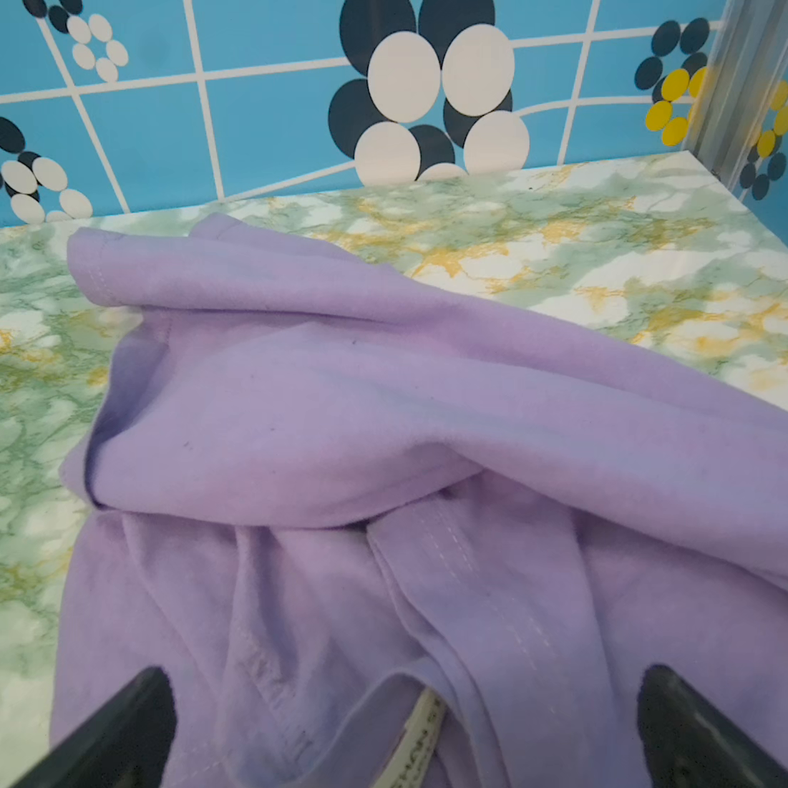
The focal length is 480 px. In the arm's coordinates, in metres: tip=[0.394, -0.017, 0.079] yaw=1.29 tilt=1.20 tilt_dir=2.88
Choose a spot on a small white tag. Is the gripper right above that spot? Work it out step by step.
Small white tag: pixel (410, 774)
Spot straight below the gripper: (402, 716)
Gap right in the image ≈ 0.002 m
Gap up in the image ≈ -0.009 m
Image right, in the arm's axes = (cos(yaw), sin(yaw)) = (cos(1.29), sin(1.29)) = (0.277, 0.961)
Image up, in the arm's axes = (-sin(yaw), cos(yaw)) = (-0.961, 0.277)
Move = gap right × image right + gap up × image up = 0.002 × (0.277, 0.961) + (-0.009) × (-0.961, 0.277) = (0.009, -0.001) m
Target = tip + move = (0.394, -0.017) + (0.009, -0.001) = (0.403, -0.018) m
Length of the move = √(0.009² + (-0.001)²) = 0.009 m
Lined up (within 0.02 m)? 0.009 < 0.02, so yes
